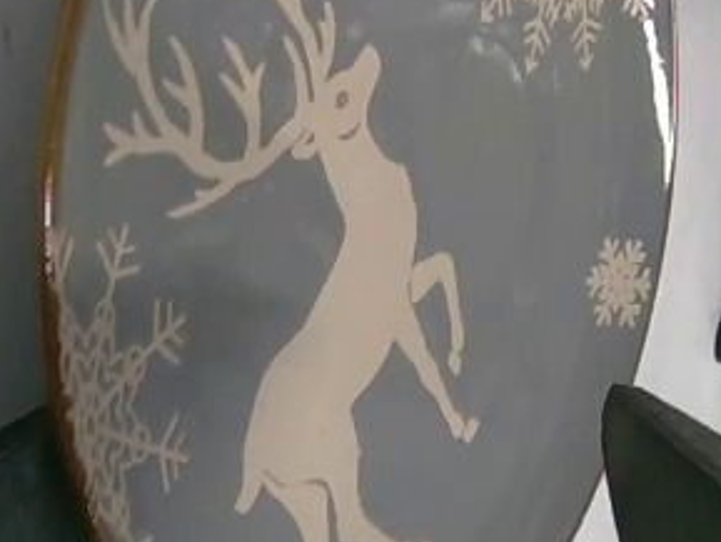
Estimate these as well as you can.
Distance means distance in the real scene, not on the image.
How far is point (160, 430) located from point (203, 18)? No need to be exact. 0.06 m
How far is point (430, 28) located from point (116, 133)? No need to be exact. 0.09 m
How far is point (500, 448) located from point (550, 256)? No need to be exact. 0.05 m
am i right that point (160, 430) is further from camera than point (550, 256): no
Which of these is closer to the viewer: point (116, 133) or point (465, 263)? point (116, 133)
